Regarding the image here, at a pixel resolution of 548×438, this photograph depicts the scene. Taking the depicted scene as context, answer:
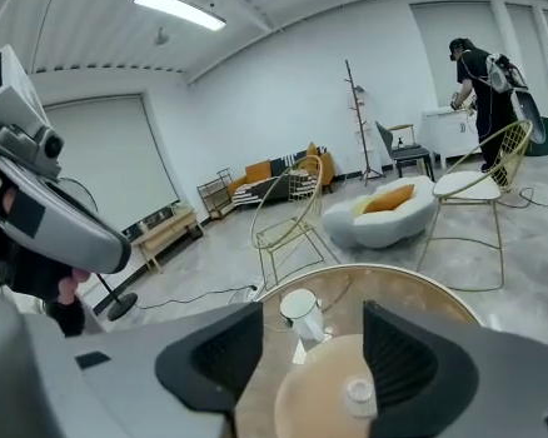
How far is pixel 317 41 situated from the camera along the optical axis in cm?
217.6

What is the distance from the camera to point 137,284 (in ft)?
7.28

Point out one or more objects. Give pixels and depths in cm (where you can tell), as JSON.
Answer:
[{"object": "container", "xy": [357, 397]}, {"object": "cup", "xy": [299, 305], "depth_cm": 35.1}]

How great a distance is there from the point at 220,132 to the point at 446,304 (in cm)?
397.2

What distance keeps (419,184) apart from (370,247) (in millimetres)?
592

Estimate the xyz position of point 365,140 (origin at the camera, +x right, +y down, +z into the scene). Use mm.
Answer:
(1257, -1108, 2329)

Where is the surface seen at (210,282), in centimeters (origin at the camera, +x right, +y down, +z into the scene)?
(-56.6, 55.2, 164.0)

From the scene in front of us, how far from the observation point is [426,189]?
3.211 feet

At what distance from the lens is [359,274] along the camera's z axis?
49.6 centimetres

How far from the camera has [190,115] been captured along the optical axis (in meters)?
3.38

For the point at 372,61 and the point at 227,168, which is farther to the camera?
the point at 227,168

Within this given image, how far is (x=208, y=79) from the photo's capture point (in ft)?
10.32

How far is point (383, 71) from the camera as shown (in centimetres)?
199.1

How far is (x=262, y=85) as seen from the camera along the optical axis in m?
2.82

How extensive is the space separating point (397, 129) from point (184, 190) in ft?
11.30

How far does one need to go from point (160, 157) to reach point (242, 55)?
2228 millimetres

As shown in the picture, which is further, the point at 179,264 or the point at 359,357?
the point at 179,264
